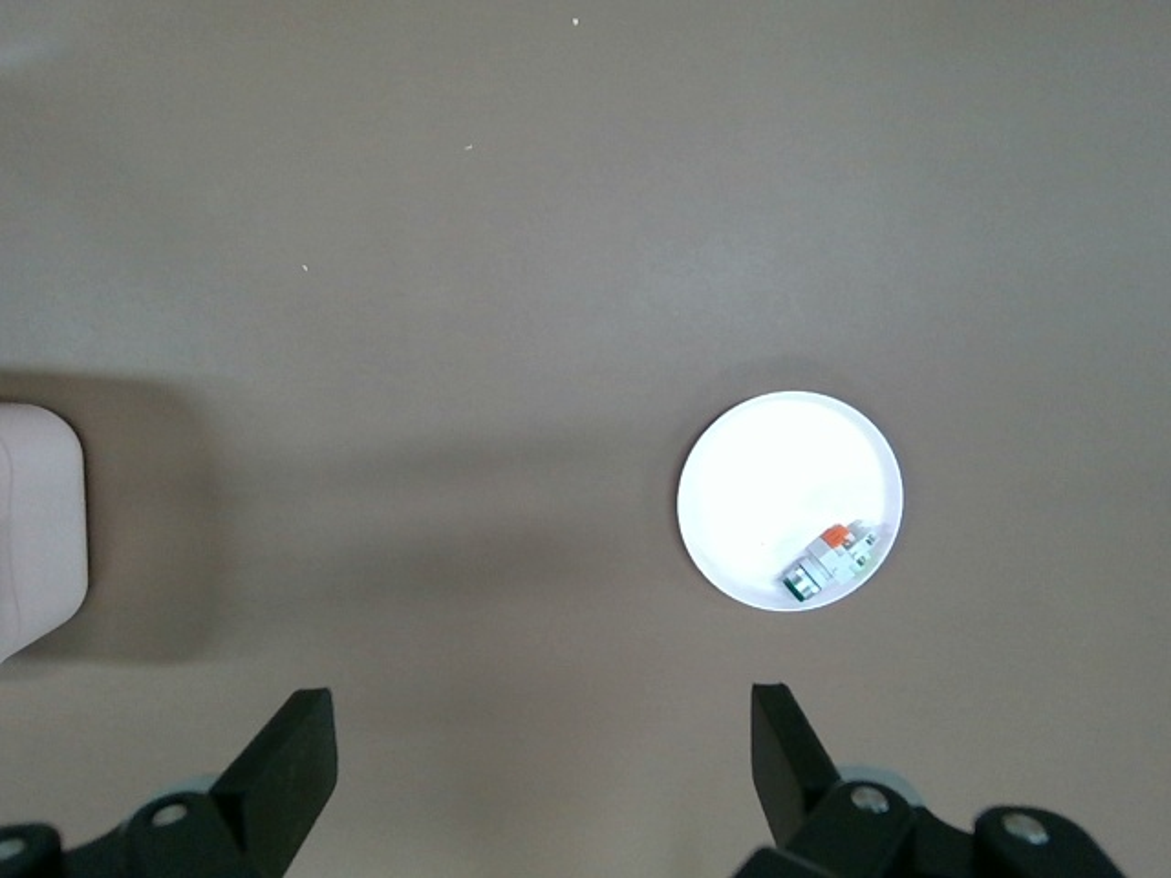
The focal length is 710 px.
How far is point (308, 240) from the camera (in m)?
0.58
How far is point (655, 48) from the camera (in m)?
0.56
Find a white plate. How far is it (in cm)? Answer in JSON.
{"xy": [791, 465], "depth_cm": 59.1}
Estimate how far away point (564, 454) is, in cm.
59.9
